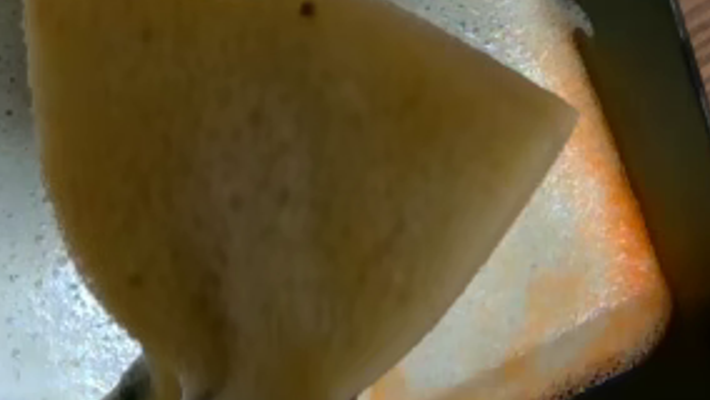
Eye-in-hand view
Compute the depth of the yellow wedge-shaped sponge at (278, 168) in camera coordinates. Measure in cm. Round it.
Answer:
8cm or so.
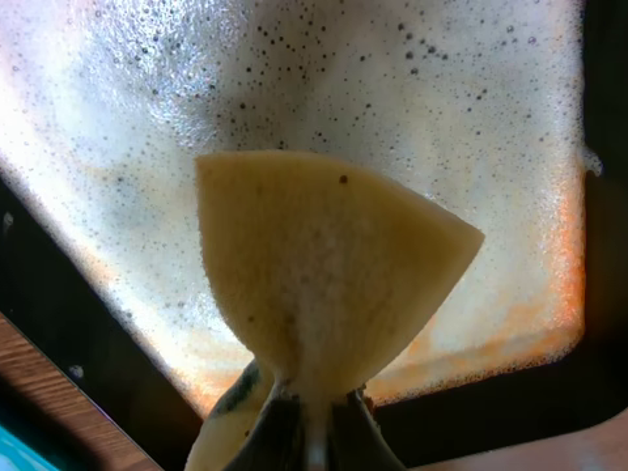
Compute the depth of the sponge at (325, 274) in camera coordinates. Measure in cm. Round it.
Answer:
8cm or so.
